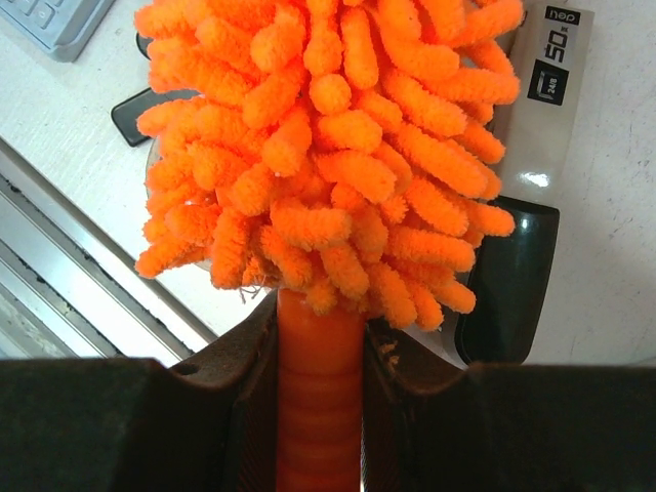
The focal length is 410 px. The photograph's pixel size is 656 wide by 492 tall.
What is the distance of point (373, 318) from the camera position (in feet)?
0.38

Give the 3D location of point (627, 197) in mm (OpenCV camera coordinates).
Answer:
(140, -25, 188)

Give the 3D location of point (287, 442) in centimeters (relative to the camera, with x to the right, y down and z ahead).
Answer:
(-1.1, 5.2, 11.0)

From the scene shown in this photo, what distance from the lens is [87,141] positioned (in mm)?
218

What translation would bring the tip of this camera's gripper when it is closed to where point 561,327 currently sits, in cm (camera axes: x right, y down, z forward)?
(11.5, 2.0, 4.6)

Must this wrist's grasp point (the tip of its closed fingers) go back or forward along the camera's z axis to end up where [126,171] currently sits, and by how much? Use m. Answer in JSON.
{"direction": "forward", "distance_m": 0.067}

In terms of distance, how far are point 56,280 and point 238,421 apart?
8.51 inches

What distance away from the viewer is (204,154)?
0.275 ft

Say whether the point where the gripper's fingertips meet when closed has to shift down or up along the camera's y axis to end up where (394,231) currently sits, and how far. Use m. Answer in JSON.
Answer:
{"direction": "up", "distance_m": 0.022}

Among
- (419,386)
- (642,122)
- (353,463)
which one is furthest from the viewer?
(642,122)

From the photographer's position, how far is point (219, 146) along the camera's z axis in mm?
88

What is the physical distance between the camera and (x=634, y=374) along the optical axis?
35 millimetres

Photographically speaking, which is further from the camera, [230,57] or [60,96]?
[60,96]

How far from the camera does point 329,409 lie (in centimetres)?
10.7

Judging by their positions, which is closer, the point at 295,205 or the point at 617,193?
the point at 295,205

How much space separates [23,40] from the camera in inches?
8.55

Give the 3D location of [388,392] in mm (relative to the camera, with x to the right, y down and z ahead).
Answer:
(10, 24, 68)

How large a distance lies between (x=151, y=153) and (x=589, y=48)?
213mm

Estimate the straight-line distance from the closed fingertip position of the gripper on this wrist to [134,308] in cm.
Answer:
12.8

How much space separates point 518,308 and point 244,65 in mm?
117

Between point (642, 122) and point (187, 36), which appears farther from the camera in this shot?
point (642, 122)

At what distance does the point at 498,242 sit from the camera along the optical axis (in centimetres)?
14.4

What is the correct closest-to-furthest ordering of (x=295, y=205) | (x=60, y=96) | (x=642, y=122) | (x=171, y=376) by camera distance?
(x=171, y=376)
(x=295, y=205)
(x=642, y=122)
(x=60, y=96)

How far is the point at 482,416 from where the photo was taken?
37 millimetres

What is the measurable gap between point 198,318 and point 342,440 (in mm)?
133

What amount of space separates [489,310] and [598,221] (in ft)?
0.30

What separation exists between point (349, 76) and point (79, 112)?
192 millimetres
